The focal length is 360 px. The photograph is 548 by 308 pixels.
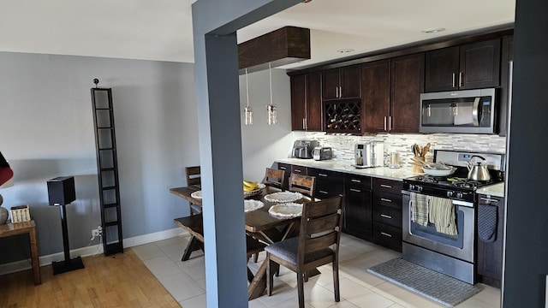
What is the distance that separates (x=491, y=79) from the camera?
11.0 feet

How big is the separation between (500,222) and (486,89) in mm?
1247

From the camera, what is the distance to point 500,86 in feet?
10.8

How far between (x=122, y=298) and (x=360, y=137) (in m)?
3.61

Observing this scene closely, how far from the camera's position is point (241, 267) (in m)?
2.51

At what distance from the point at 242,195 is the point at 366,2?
1552mm

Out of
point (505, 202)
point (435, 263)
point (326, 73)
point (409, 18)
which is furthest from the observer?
point (326, 73)

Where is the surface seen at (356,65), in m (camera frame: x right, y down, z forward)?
(1.08, -1.16, 4.66)

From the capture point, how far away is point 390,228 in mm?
4074

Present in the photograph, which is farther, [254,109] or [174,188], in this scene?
[254,109]

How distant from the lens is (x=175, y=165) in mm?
4848

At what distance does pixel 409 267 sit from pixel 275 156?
2755mm

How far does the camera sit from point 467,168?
12.4 feet

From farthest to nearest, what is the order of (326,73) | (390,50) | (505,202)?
(326,73), (390,50), (505,202)

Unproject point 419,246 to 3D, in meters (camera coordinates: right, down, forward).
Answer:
(1.51, 0.96, 3.69)

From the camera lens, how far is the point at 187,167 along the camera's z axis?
4.86m

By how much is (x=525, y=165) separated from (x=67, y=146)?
4425mm

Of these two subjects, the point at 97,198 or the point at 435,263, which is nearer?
the point at 435,263

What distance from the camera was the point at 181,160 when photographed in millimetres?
4879

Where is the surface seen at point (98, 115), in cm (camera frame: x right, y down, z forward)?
(-212, -46, 429)

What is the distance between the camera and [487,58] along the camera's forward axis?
336 centimetres

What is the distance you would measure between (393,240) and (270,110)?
2091 mm

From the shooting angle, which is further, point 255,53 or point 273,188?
point 273,188
